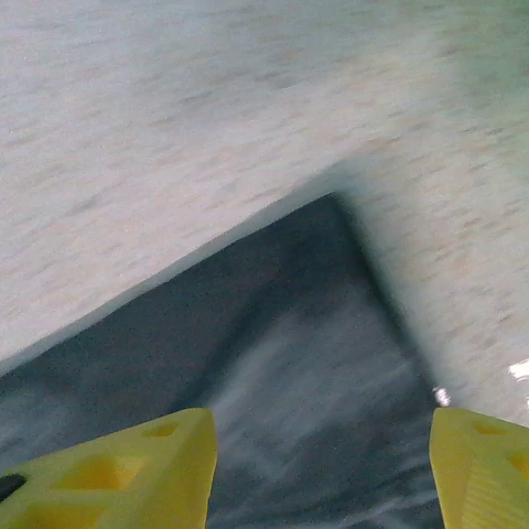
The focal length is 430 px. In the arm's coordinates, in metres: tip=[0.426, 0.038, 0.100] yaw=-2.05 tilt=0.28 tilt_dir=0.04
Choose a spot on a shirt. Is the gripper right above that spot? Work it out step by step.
Shirt: pixel (292, 331)
Spot straight below the gripper: (351, 305)
Offset right in the image ≈ -0.026 m
Offset up in the image ≈ -0.012 m
Image right, in the arm's axes = (cos(yaw), sin(yaw)) = (cos(-2.05), sin(-2.05)) = (-0.461, -0.887)
Image up, in the arm's axes = (-sin(yaw), cos(yaw)) = (0.887, -0.461)
Move = offset right * image right + offset up * image up = -0.026 * (-0.461, -0.887) + (-0.012) * (0.887, -0.461) = (0.001, 0.029) m
New position = tip + move = (0.426, 0.038) + (0.001, 0.029) = (0.427, 0.067) m
Length of the move = sqrt(0.001^2 + 0.029^2) = 0.029 m
Lined up (within 0.02 m)? 0.029 >= 0.02, so no
